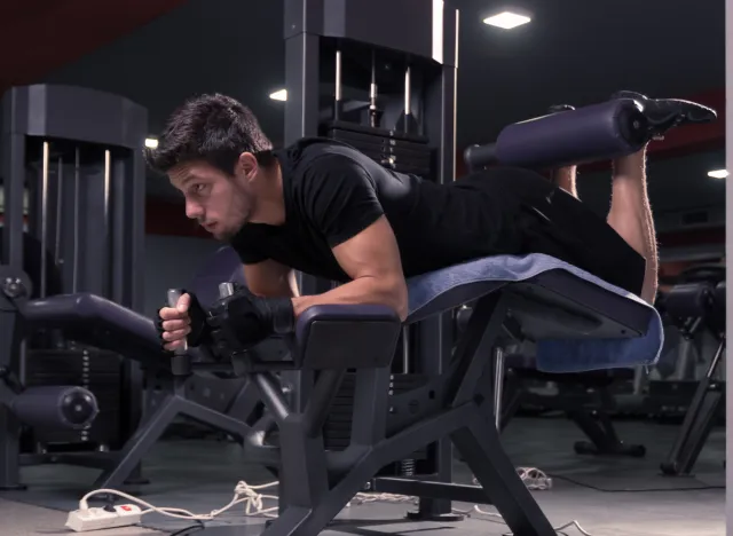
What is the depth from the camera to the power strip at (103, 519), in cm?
238.5
